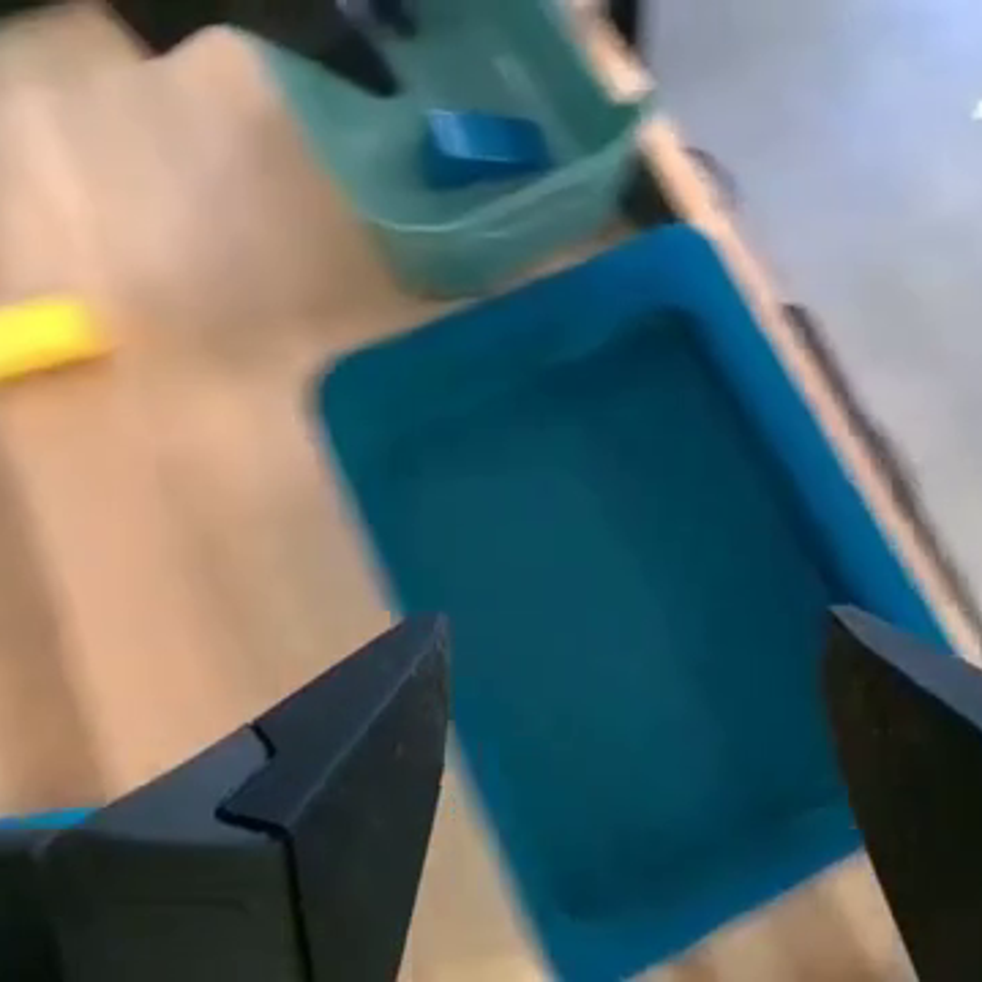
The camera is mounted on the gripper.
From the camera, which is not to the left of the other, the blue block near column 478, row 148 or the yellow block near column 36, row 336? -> the blue block
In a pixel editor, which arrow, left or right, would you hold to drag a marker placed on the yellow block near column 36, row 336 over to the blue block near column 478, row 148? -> right
